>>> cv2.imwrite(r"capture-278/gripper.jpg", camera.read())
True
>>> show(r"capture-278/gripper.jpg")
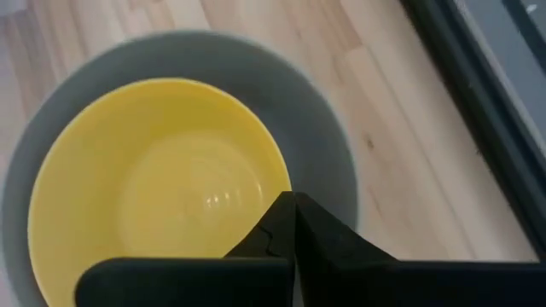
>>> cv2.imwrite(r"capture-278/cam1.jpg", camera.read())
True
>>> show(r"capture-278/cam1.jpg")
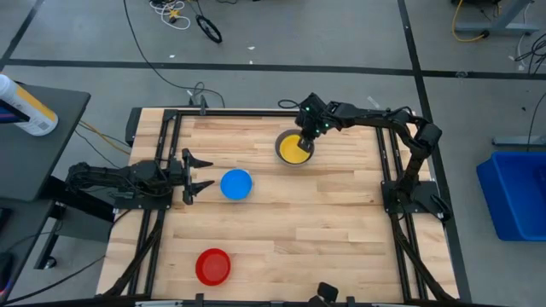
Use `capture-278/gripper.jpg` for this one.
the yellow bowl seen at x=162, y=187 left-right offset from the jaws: Left by 6.6 cm
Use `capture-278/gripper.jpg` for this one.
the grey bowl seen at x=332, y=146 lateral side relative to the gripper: Right
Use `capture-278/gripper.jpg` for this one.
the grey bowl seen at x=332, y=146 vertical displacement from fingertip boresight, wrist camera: Up by 0.9 cm
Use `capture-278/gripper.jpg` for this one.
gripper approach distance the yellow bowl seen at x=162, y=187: 3.1 cm
